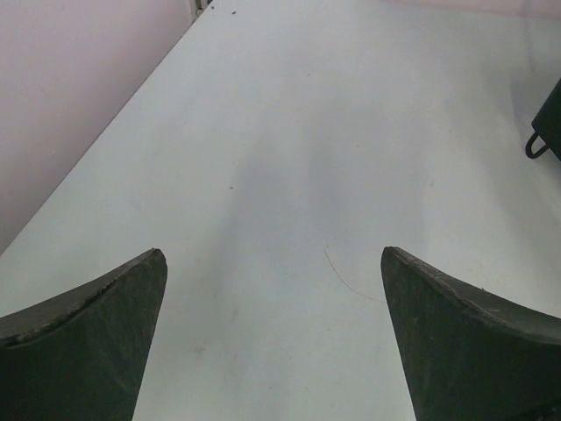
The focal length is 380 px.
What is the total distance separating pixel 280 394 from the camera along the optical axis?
216 millimetres

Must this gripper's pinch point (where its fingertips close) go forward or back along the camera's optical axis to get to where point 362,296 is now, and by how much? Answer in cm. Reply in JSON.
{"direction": "forward", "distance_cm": 10.0}

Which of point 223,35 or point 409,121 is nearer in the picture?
point 409,121

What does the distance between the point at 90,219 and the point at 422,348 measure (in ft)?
0.876

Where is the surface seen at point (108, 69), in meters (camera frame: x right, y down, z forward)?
(-0.185, -0.151, 0.401)

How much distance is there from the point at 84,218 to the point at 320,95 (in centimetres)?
24.2

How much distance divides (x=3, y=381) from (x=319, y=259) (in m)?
0.218

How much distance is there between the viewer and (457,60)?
401mm

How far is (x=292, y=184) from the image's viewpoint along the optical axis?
30.7 cm

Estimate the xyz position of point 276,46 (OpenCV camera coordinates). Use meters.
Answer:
(-0.005, -0.187, 0.429)

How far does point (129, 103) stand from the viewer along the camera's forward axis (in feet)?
1.237

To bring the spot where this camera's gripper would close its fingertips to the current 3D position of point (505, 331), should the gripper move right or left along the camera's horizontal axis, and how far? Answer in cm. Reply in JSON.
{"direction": "right", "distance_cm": 4.7}

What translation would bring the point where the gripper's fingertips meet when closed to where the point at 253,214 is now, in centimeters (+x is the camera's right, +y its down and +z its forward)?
(-1.6, -1.5, 14.2)

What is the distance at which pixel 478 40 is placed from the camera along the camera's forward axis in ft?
1.381

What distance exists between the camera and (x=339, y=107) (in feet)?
1.186

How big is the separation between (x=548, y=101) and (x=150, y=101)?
34.8 cm

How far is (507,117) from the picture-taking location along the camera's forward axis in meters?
0.346

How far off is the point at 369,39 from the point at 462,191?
22.7 cm

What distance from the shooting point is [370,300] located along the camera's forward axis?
0.811 feet

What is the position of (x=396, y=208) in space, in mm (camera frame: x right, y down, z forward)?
(89, -2, 289)

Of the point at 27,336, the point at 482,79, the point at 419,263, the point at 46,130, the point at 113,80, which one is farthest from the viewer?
the point at 113,80

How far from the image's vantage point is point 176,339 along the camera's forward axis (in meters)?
0.236

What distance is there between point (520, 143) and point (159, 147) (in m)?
0.317

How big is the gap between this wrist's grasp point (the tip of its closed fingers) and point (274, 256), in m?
0.120

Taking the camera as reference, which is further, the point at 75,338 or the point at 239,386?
the point at 239,386

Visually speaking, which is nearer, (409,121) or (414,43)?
(409,121)

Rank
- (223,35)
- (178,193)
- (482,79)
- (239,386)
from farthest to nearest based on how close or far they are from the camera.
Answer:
(223,35) > (482,79) > (178,193) > (239,386)
